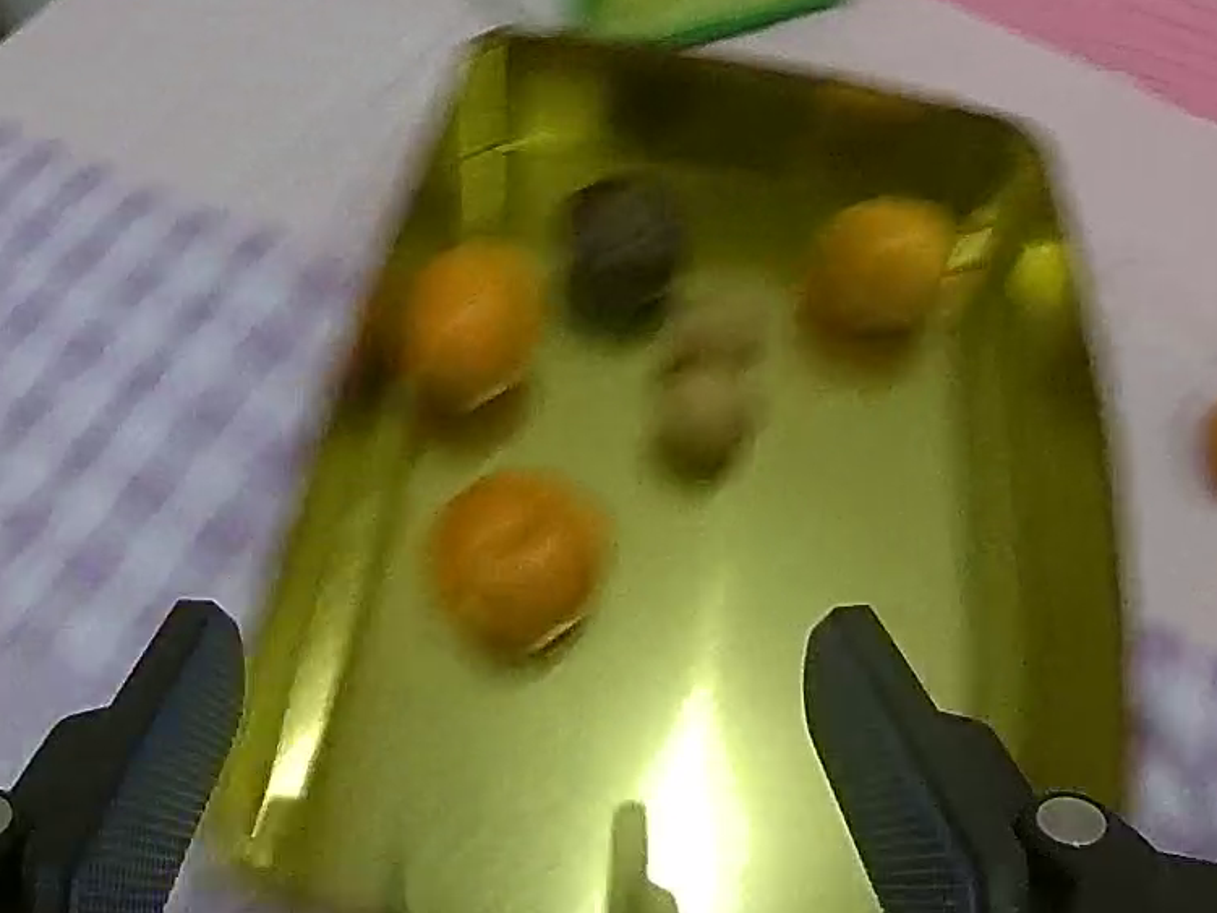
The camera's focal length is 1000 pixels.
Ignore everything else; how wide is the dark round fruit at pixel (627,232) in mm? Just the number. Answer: 31
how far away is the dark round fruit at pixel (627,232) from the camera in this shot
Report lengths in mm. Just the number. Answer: 271
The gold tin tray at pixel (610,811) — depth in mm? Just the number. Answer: 204
